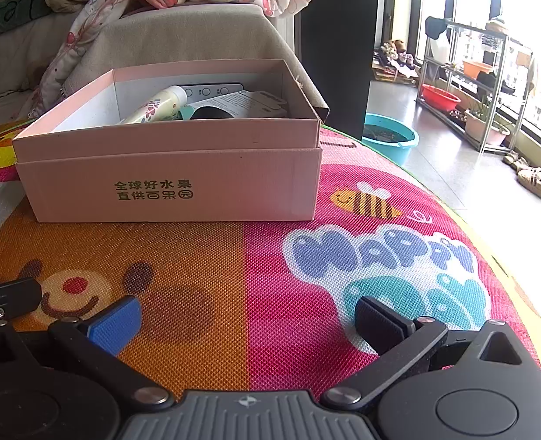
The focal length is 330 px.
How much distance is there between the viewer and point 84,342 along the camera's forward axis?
0.07 metres

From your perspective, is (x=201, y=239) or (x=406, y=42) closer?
(x=201, y=239)

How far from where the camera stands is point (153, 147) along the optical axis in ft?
0.56

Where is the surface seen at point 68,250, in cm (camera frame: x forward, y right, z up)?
(17.9, -12.8, -1.9)

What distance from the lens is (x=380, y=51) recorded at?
294.1 cm

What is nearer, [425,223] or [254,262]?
[254,262]

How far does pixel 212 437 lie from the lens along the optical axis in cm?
4.5

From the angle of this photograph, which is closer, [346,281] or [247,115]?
[346,281]

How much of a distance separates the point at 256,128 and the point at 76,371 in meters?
0.14

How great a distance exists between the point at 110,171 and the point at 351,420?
0.18 metres

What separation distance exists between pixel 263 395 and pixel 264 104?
10.58 inches

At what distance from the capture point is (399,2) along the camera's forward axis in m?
2.79

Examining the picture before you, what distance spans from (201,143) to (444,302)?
0.532 feet

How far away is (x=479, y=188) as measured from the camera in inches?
54.19

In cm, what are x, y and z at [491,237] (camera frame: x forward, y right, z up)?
(109.7, 89.2, -6.9)

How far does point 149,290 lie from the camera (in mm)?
159

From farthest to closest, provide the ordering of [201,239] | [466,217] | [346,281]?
[466,217] > [201,239] > [346,281]

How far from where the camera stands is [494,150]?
1.68 metres

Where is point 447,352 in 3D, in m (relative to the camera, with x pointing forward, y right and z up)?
(0.083, 0.055, -0.040)

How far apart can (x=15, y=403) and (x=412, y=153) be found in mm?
1791

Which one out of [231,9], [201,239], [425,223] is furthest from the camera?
[231,9]

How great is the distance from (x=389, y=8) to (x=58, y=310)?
3827mm

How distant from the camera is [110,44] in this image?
0.39 metres
